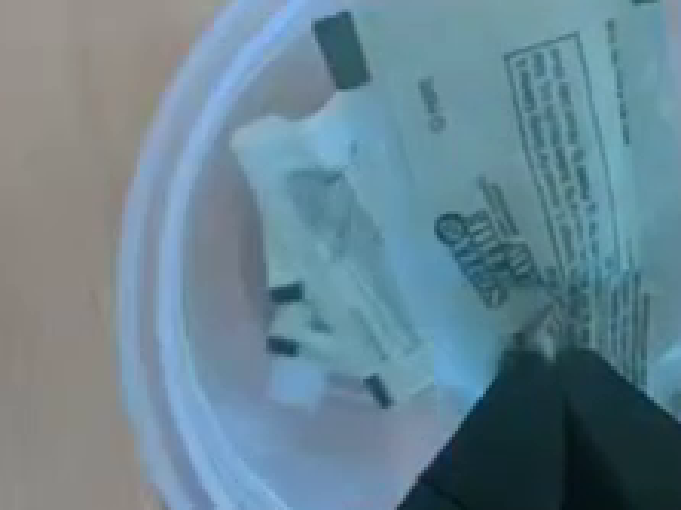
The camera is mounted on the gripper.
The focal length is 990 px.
- Distance, the spot at pixel (35, 38) to the spot at pixel (569, 319)? I need it in cm.
- 12 centimeters.
- Find the real distance, not the image one, between the spot at pixel (511, 62) and the spot at pixel (499, 300). I need it in cm.
- 3 centimeters.
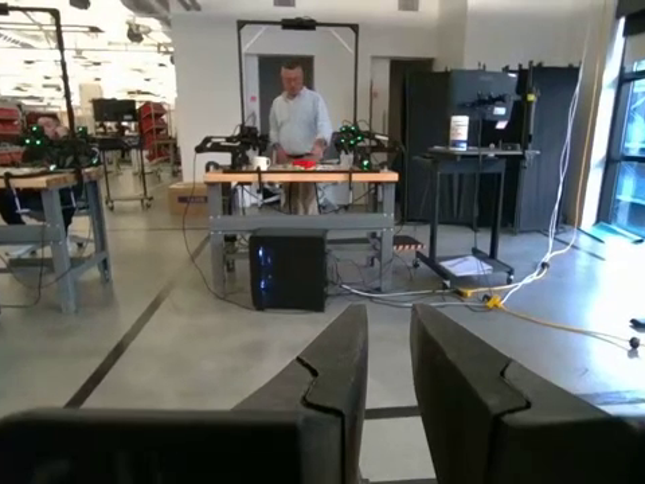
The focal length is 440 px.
- Distance, the spot at pixel (632, 101) to the light shirt at (294, 121)? I need it in cm.
- 346 centimeters.
- Find the real distance, not the image one, between the spot at pixel (507, 347) and the spot at pixel (343, 196). I need it in cm.
- 159 centimeters.
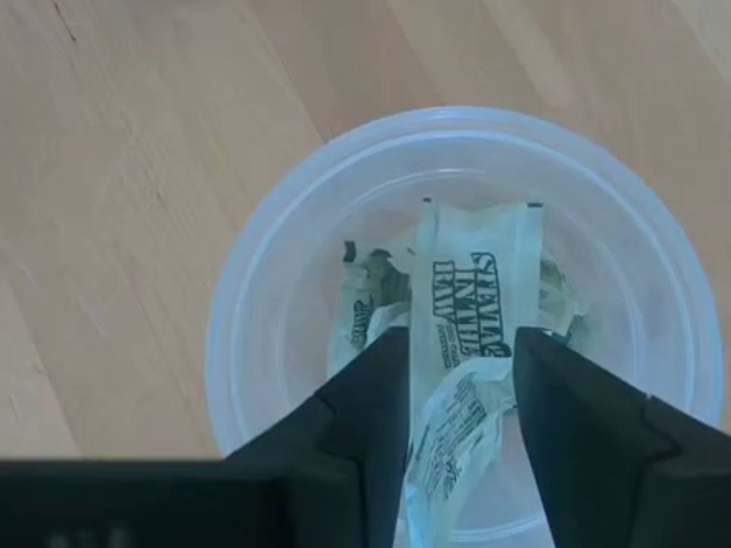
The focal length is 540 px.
- Distance, the spot at pixel (40, 168) to the spot at pixel (659, 10)? I need it in cm.
- 26 centimeters.
- Find the real distance, not the image one, between the spot at pixel (50, 185) and the spot at pixel (107, 191). I need it in cm.
- 3 centimeters.
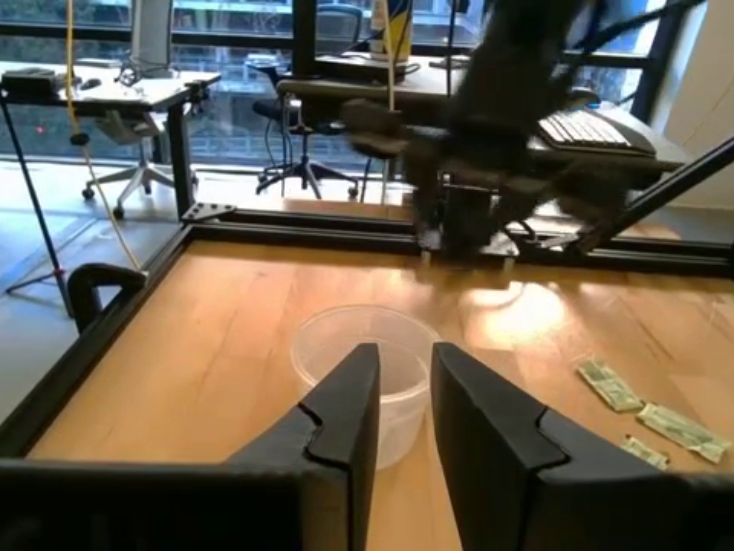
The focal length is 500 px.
- Distance, the spot at pixel (289, 311) to the spot at pixel (104, 118)? I need it in cm.
- 244 centimeters.
- Find the real distance, not the image one, between the spot at pixel (64, 147) and the spot at pixel (176, 270). I need it in cm.
- 326 centimeters.
